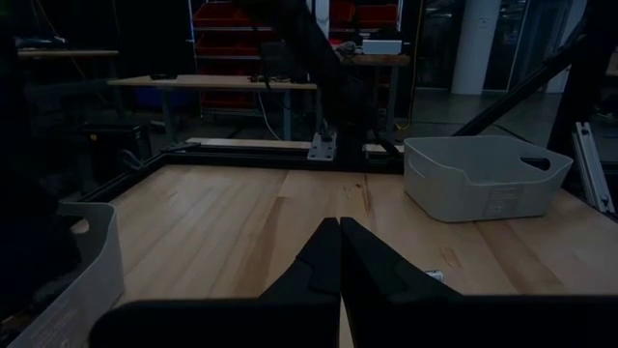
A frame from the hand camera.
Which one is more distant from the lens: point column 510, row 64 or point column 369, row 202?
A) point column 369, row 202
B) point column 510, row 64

B

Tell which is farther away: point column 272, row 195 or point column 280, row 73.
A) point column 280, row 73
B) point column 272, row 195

A

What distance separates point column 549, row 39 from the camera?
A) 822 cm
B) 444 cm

B

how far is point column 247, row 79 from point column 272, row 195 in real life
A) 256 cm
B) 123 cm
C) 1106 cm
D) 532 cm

A

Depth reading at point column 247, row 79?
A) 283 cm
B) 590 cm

A

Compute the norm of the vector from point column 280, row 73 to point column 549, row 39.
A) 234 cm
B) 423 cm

B

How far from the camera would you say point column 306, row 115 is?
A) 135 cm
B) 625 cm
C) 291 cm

C

